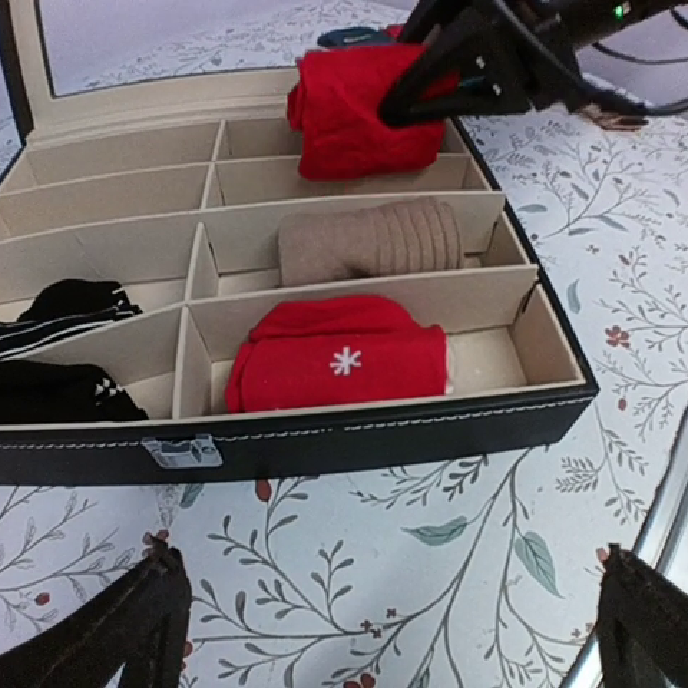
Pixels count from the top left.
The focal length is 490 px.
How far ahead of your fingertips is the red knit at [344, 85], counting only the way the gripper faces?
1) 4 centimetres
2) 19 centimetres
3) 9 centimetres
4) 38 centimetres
2
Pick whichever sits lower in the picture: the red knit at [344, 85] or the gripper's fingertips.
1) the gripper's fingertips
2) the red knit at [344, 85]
1
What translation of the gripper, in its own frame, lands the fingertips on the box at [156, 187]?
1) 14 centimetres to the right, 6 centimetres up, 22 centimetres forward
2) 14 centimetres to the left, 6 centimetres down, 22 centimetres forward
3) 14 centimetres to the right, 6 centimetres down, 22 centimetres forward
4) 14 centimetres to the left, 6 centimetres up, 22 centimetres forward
4
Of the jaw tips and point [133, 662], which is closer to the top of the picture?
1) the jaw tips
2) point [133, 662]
1
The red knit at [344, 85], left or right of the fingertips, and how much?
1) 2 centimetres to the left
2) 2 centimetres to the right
1
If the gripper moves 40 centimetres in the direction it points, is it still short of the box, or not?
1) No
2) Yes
1
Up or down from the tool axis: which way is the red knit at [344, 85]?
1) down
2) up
2
